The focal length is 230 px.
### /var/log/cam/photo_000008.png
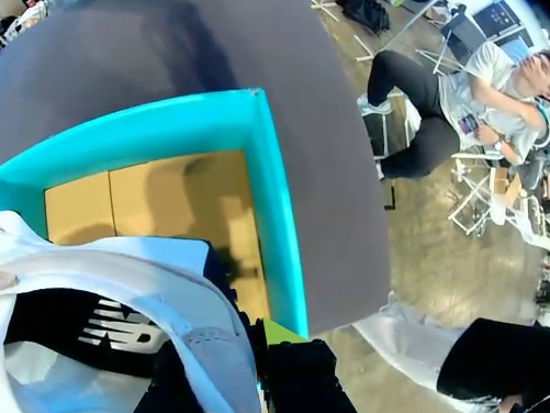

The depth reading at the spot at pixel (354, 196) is 39 cm.
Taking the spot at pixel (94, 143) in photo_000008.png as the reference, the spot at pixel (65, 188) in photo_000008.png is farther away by 6 cm.
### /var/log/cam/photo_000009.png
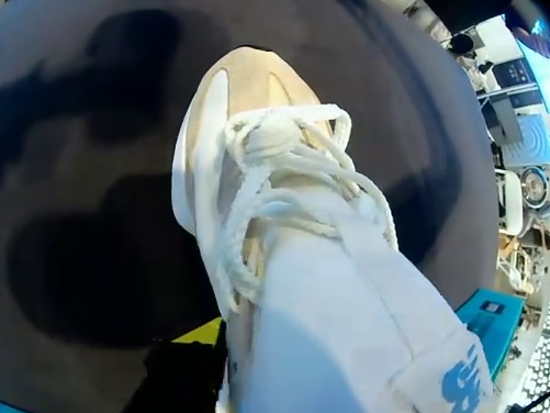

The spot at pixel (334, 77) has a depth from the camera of 21 cm.
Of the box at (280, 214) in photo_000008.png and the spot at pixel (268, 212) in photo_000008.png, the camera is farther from the spot at pixel (268, 212) in photo_000008.png.
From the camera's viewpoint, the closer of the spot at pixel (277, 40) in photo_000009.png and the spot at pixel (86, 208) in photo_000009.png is the spot at pixel (86, 208) in photo_000009.png.
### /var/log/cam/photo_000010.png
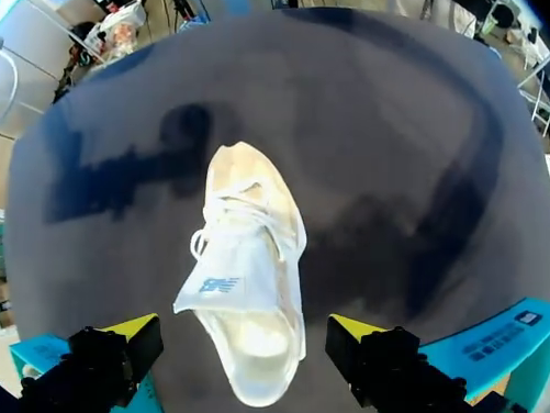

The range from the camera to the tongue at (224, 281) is 14 cm.
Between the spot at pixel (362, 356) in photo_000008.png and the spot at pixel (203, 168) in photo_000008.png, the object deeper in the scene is the spot at pixel (362, 356) in photo_000008.png.
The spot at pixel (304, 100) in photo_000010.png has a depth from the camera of 32 cm.
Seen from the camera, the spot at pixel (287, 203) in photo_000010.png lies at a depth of 25 cm.
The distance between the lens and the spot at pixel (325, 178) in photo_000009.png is 9 cm.
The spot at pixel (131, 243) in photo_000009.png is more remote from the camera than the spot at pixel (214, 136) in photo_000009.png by 4 cm.
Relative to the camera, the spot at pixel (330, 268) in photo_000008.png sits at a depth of 37 cm.
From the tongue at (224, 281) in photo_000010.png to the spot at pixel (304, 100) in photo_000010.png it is 28 cm.
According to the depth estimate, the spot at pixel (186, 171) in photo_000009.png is 11 cm from the camera.
